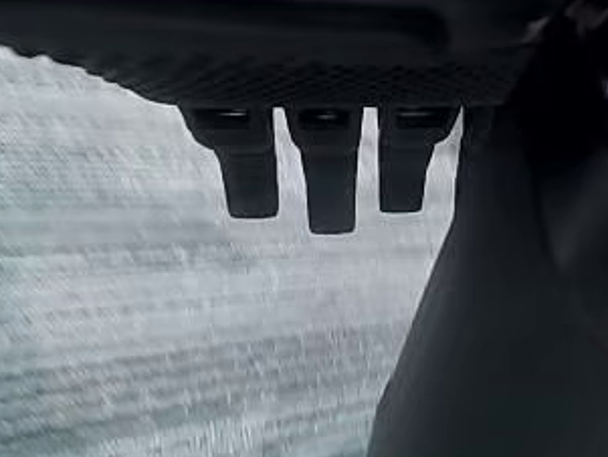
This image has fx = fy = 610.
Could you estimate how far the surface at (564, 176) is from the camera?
5.6 centimeters.

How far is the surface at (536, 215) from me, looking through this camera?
5.9 centimeters.

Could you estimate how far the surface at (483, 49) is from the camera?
6.7 centimeters.

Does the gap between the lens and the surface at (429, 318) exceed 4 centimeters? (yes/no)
Yes.

